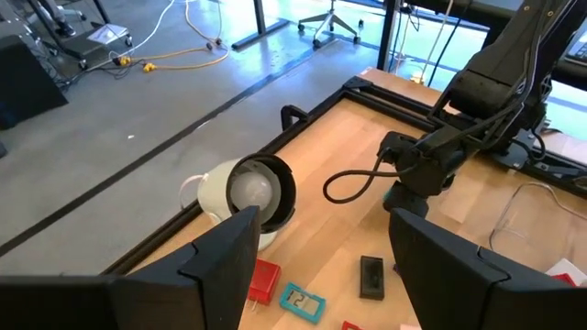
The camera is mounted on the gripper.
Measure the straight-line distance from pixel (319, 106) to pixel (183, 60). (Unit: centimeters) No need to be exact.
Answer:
246 cm
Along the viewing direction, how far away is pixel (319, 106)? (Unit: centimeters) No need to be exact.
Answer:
75 cm
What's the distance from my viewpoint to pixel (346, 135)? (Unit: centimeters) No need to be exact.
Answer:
70 cm
